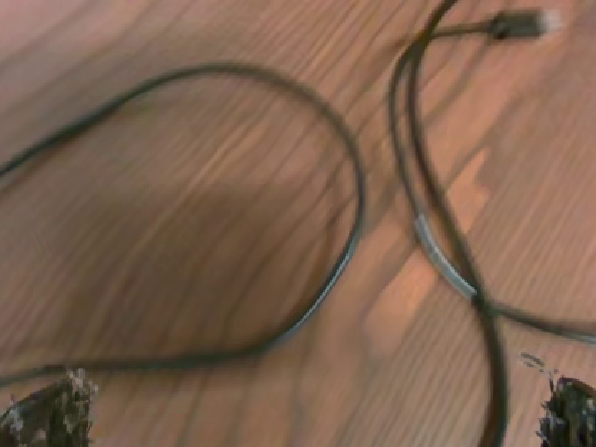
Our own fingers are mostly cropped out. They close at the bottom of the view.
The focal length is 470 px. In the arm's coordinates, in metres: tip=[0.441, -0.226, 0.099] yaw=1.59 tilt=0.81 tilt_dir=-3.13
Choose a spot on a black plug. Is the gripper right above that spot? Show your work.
Black plug: at (524, 23)
Going straight down, the gripper lands at: (302, 434)
Gap right in the picture ≈ 0.127 m
Gap up in the picture ≈ 0.222 m
Picture right, in the arm's axes = (cos(yaw), sin(yaw)) = (cos(1.59), sin(1.59)) = (-0.019, 1.000)
Picture up, in the arm's axes = (-sin(yaw), cos(yaw)) = (-1.000, -0.019)
Move = gap right × picture right + gap up × picture up = 0.127 × (-0.019, 1.000) + 0.222 × (-1.000, -0.019) = (-0.224, 0.123) m
Goal = tip + move = (0.441, -0.226) + (-0.224, 0.123) = (0.217, -0.103) m
Length of the move = √((-0.224)² + 0.123²) = 0.256 m
Lined up (within 0.02 m)? 0.256 ≥ 0.02, so no
